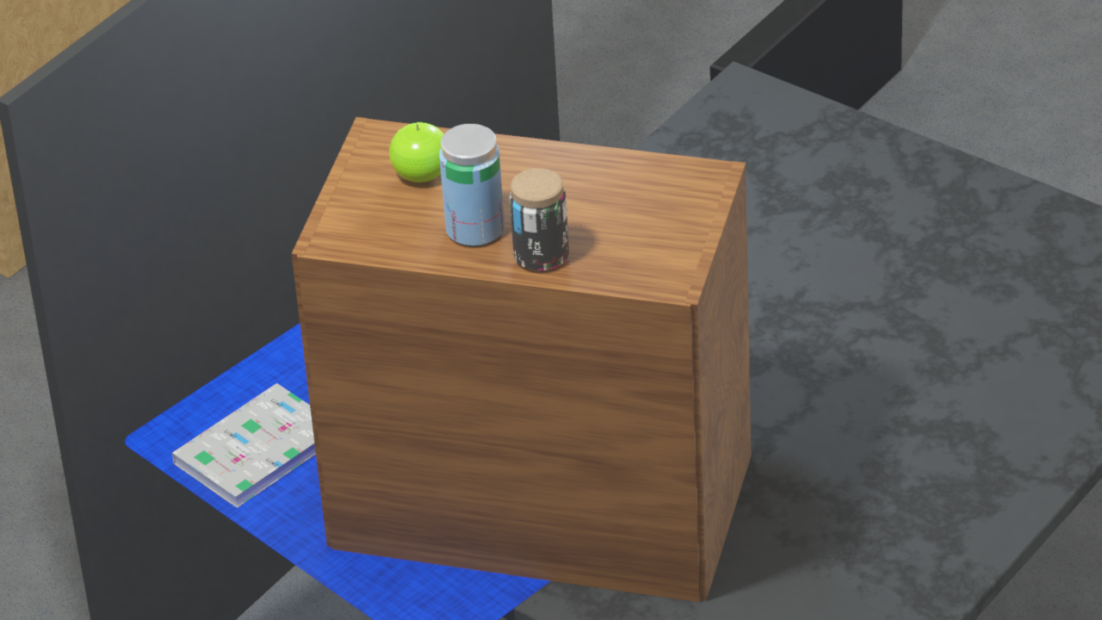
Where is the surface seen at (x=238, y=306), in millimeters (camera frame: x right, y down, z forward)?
(-458, -6, 5448)

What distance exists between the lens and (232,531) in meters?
5.657

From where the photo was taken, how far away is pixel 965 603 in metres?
4.757

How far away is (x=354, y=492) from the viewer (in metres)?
4.808

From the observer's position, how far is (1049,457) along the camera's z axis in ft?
16.263

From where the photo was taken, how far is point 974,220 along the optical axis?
210.41 inches

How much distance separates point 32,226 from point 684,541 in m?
0.987

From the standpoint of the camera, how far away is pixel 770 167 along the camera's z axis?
5.460 metres

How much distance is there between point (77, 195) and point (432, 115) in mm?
820

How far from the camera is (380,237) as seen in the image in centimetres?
458.7

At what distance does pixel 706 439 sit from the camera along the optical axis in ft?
15.207

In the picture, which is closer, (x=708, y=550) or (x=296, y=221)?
(x=708, y=550)

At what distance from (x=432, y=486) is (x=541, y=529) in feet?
0.493

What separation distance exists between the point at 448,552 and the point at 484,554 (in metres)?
0.049

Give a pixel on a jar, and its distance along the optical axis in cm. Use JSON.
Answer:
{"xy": [539, 220], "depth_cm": 446.2}

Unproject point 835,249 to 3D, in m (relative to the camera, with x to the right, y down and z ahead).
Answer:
(0.406, -0.087, 5.309)

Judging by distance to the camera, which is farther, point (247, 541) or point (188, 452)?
point (247, 541)

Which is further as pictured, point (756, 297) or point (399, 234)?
point (756, 297)
